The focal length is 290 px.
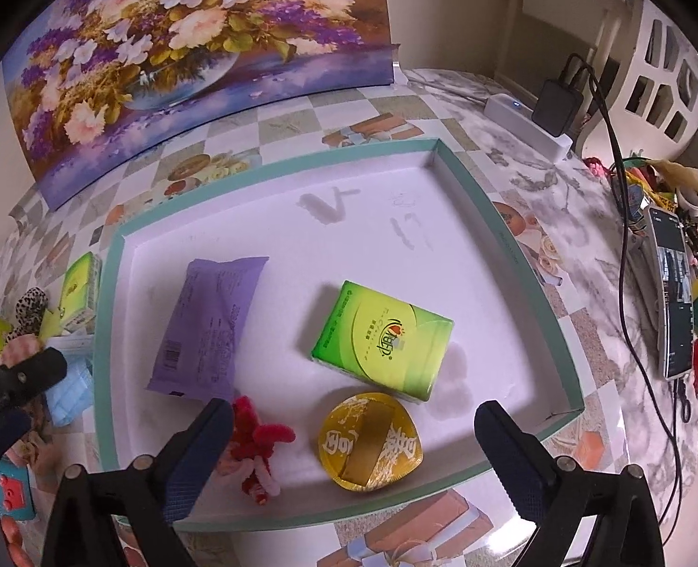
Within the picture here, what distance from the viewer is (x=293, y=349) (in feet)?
0.552

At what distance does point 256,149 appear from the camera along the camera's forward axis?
10.63 inches

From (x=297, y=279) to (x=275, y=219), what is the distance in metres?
0.060

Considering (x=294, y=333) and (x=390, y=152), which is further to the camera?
(x=390, y=152)

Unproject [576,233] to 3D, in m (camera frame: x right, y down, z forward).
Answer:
(0.215, -0.055, 0.211)

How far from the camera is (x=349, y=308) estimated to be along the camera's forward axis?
152 mm

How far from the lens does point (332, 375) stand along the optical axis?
160 mm

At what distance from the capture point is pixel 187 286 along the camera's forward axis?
17.2 cm

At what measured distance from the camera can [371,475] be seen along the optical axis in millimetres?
119

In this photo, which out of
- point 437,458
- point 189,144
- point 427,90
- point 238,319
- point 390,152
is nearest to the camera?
point 437,458

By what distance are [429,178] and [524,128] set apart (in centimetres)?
17.9

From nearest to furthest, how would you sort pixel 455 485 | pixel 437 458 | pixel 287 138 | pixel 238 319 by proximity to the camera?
1. pixel 455 485
2. pixel 437 458
3. pixel 238 319
4. pixel 287 138

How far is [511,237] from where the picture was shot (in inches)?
6.77

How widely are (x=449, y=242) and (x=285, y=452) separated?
17.7 centimetres

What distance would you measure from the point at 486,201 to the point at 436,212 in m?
0.042

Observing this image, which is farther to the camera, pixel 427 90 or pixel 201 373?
pixel 427 90

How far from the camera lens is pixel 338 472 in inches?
4.75

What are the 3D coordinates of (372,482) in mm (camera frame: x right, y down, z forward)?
(11, 97, 117)

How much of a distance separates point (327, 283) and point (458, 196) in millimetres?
129

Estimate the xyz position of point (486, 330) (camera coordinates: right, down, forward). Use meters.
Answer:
(0.088, 0.028, 0.169)

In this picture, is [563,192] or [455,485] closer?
[455,485]

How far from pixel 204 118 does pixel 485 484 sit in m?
0.481

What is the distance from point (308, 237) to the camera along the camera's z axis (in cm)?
20.8
